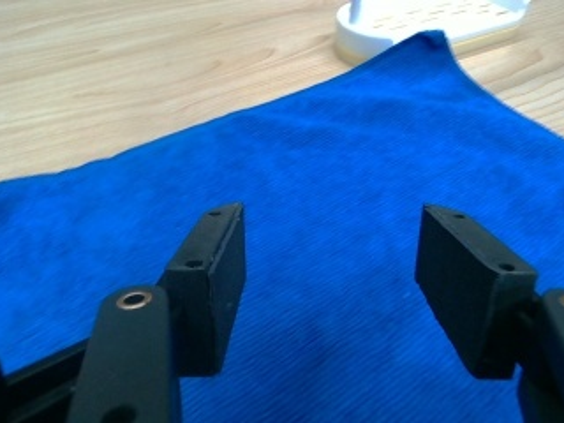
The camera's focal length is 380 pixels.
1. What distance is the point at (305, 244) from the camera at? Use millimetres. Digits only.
172
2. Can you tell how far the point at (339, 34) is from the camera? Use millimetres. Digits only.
269
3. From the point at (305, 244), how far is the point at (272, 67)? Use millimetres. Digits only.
155
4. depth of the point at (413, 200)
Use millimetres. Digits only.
188
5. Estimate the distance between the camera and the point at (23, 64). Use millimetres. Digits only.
276
